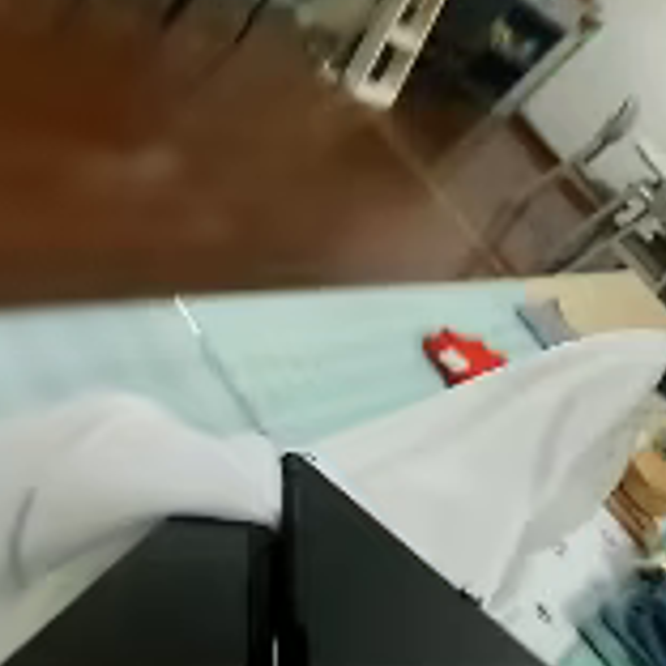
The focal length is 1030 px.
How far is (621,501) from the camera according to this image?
158.9 centimetres

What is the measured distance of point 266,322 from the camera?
3.934 feet

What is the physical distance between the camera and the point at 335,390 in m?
1.20

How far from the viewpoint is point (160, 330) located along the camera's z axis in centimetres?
103.3

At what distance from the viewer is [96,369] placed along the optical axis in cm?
92.3

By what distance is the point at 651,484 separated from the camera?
162.8cm

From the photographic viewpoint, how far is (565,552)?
1.34 metres

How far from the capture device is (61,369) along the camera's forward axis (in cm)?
88.8

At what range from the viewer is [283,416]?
108.2 centimetres
